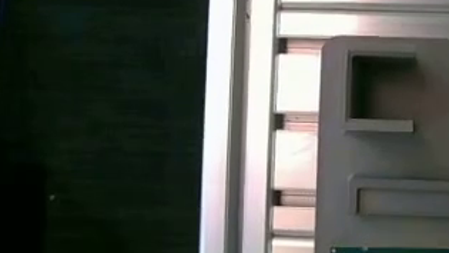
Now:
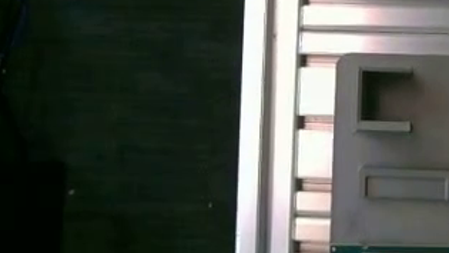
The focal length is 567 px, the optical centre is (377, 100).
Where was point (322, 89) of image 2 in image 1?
[306, 81]
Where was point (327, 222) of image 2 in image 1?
[310, 243]
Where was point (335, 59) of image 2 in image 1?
[321, 43]
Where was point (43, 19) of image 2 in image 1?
[23, 14]
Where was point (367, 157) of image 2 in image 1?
[359, 164]
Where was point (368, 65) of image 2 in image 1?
[360, 49]
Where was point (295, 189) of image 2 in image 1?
[272, 203]
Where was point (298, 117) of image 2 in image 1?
[276, 116]
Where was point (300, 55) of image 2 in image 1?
[277, 38]
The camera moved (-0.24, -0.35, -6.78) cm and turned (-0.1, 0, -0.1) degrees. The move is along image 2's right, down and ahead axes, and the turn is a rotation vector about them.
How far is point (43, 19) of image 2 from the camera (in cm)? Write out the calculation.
In image 1: (23, 14)
Lens distortion: too large to triangulate
Depth by eye ~ 124.5 cm
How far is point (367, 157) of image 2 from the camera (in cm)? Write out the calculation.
In image 1: (359, 164)
Lens distortion: small
Without the rotation = (359, 164) rotated by (0.1, 0, 0.1) degrees = (359, 163)
Disparity in x = 359 - 367 = -8 px, too small to triangulate
Depth by eye ~ 35.6 cm
